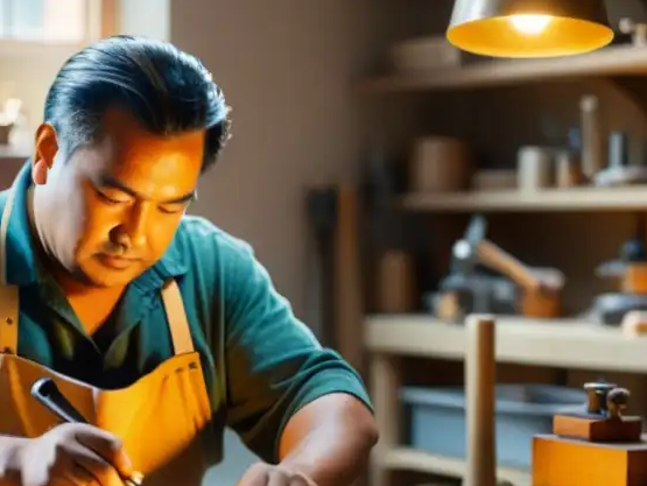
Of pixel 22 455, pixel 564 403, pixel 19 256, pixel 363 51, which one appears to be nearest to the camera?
pixel 22 455

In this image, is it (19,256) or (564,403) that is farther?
(564,403)

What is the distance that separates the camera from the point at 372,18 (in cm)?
599

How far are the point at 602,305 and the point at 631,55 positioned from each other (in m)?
0.72

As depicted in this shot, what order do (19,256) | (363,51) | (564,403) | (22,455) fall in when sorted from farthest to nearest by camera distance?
(363,51) → (564,403) → (19,256) → (22,455)

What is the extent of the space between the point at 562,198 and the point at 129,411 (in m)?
2.53

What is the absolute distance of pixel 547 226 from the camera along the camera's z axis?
5.85 m

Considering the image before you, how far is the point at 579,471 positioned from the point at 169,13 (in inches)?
130

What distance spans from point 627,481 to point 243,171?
3383 millimetres

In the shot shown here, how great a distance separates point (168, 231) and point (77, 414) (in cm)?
34

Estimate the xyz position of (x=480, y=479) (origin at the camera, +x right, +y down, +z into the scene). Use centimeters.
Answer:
(29, 44, 316)

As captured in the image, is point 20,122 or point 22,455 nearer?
point 22,455

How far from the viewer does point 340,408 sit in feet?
9.59

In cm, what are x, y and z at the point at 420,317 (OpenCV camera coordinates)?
(32, 25, 558)

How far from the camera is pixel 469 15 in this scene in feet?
8.73

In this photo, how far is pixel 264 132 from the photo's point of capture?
5751 millimetres

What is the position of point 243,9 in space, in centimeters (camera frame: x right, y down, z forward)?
(-27, -79, 570)

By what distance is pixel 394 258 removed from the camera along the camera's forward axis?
575 cm

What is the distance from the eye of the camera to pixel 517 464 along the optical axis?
4.96 meters

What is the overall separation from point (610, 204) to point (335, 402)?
7.45ft

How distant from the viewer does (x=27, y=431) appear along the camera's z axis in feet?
9.40

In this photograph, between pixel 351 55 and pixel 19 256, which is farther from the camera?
pixel 351 55

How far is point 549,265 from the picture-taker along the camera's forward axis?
19.2 ft
